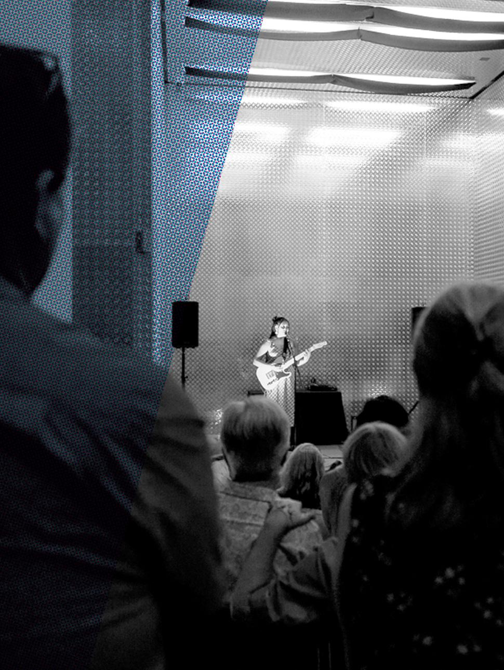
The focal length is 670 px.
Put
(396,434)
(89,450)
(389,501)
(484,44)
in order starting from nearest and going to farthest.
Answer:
(89,450) → (389,501) → (396,434) → (484,44)

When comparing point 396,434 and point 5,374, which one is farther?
point 396,434

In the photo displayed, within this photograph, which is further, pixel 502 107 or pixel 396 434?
pixel 502 107

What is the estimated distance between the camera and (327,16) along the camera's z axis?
231 inches

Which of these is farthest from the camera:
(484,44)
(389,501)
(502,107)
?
(502,107)

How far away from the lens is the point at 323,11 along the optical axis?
229 inches

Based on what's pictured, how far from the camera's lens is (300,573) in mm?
1373

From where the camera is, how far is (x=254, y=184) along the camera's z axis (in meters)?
8.34

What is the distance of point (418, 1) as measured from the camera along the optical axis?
611cm

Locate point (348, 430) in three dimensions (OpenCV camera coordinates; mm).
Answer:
(1136, 1118, 7824)

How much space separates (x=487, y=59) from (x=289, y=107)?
236 cm

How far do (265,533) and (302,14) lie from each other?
537 cm

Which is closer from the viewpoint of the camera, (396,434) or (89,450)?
(89,450)

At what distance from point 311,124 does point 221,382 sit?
3419mm

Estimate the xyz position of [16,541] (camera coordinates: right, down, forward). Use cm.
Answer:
(-14, 13, 41)

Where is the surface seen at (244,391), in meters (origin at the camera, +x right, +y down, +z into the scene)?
(-0.08, 0.68, 8.07)

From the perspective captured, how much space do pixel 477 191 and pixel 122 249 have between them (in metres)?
8.78

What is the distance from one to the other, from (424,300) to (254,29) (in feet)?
27.4

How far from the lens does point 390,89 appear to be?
24.3 feet

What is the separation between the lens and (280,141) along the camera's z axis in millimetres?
8352

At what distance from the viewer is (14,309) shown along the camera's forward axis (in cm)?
40

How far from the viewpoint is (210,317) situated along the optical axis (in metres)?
8.20

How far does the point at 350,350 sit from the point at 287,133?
283 cm
